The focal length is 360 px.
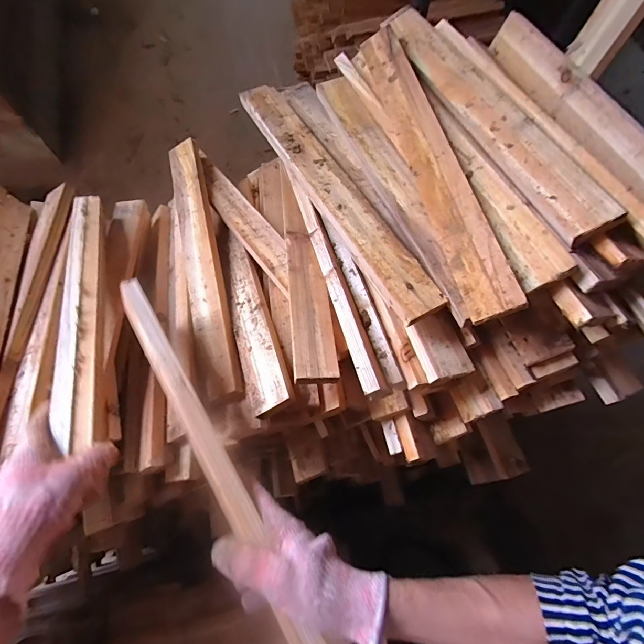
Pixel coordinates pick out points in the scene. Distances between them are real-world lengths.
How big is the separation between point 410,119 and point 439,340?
29.1 centimetres

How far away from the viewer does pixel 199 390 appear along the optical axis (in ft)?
1.570

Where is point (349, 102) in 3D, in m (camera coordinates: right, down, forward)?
(0.043, -0.348, 0.568)

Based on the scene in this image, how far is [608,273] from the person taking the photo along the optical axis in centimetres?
36.7

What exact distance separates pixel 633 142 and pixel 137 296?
607mm

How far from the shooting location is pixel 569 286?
14.86 inches

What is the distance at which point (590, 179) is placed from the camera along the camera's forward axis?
37.2 cm

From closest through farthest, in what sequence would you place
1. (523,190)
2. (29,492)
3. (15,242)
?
(29,492)
(523,190)
(15,242)

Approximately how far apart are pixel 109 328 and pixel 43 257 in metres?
0.176

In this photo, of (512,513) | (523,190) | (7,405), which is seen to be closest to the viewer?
(523,190)

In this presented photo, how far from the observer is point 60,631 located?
0.749 m

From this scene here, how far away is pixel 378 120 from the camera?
1.742 feet

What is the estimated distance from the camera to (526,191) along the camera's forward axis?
1.314 ft

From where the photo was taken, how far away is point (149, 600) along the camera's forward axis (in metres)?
0.825

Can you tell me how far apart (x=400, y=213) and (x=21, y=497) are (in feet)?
1.538

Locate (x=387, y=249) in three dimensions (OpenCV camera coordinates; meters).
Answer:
(0.078, -0.087, 0.437)

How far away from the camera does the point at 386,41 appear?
1.766 feet

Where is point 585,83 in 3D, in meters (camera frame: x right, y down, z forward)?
(0.327, -0.296, 0.450)

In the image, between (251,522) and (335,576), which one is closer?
(335,576)

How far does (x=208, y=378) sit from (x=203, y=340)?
57 mm

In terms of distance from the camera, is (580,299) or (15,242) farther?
(15,242)

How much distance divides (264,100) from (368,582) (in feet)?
2.127
